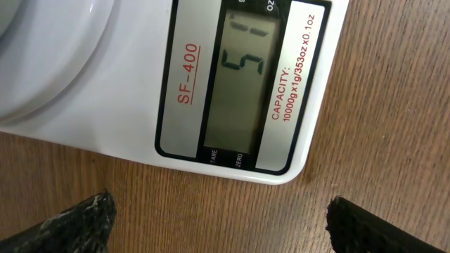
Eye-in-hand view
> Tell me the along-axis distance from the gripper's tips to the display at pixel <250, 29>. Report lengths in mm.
20 mm
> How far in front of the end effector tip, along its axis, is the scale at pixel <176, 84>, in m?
0.015 m
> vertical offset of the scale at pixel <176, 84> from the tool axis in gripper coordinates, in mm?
48 mm up
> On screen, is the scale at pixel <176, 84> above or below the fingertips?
Above
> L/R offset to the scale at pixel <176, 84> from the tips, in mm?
18 mm left
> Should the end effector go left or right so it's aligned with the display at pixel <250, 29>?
Right
